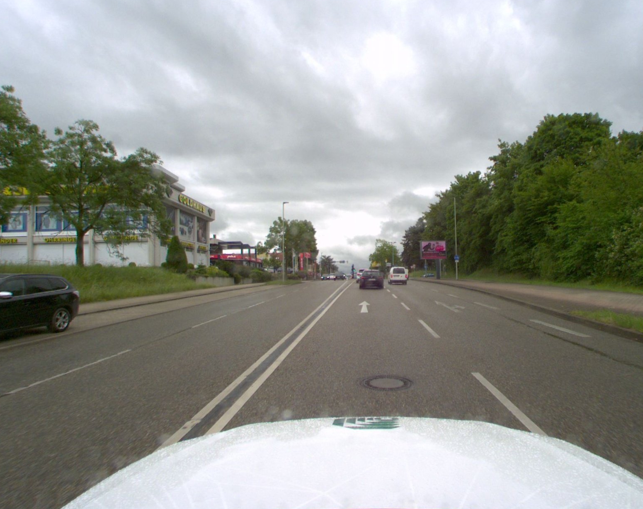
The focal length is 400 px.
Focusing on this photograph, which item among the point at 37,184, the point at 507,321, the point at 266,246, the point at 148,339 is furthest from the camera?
the point at 266,246

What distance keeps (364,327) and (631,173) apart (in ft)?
70.1

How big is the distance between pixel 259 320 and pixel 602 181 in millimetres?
21967

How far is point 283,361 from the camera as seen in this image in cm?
666

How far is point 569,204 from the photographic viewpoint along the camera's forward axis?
29.6m

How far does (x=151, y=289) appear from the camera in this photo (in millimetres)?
27669

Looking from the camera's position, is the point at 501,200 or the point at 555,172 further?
the point at 501,200

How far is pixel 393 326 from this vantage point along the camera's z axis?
10408mm

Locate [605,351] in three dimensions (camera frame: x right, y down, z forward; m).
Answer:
(5.14, 1.73, 6.74)

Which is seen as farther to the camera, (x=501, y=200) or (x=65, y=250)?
(x=65, y=250)

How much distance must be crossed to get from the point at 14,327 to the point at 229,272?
4075 cm

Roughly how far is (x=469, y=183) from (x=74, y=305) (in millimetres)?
53386

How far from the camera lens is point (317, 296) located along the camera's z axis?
22.2 metres

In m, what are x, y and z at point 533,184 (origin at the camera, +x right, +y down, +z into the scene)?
(17.83, -5.74, 32.23)

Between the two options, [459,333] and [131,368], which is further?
[459,333]

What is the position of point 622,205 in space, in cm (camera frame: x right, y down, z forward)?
(1726, -279, 2156)

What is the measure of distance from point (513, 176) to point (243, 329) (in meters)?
40.6

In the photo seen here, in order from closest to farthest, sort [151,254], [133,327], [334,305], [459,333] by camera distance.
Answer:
[459,333] < [133,327] < [334,305] < [151,254]

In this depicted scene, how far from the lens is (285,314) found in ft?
45.8

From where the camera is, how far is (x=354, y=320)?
11.7 m

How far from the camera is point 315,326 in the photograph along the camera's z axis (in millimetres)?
10802

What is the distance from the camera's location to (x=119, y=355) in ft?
27.1

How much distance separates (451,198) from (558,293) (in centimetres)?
4179
